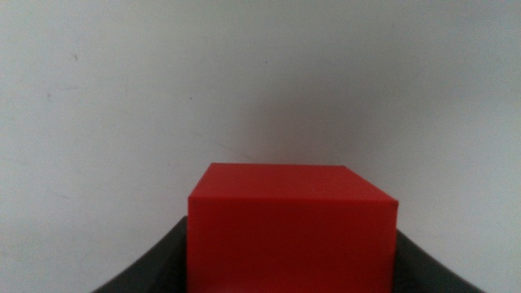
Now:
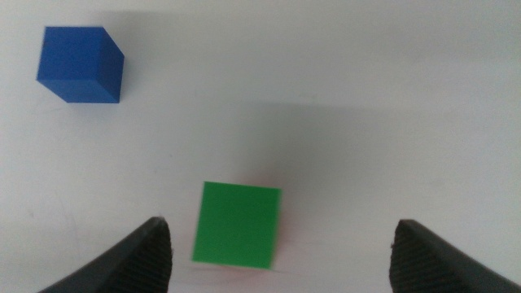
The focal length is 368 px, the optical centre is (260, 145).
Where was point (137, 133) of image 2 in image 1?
[11, 22]
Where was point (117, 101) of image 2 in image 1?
out of view
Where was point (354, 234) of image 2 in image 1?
[489, 207]
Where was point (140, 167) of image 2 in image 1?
[33, 99]
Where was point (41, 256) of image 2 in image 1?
out of view
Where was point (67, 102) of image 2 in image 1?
out of view
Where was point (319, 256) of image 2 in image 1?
hidden
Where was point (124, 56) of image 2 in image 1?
out of view
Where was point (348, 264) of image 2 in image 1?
[474, 262]
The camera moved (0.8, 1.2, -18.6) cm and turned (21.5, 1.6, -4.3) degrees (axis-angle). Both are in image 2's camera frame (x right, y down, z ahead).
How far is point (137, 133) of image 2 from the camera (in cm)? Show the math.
Match in image 1: (11, 22)
Lens distortion: small
With the camera's turn undone = (11, 22) rotated by (-21.5, -1.6, 4.3) degrees = (16, 146)
Parallax in x = 16 - 137 = -121 px
Pixels from centre = 16 - 260 = -244 px
Depth = (focal length × move right - pixels from centre × move ahead) / parallax = (368 × 0.8 - (-244) × (-18.6)) / (-121) = (294.4 - 4538.4) / (-121) = -4244 / (-121) = 35.1 cm
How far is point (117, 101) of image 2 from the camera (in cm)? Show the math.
Match in image 1: out of view, so can't triangulate
Depth by eye ≈ 35.2 cm
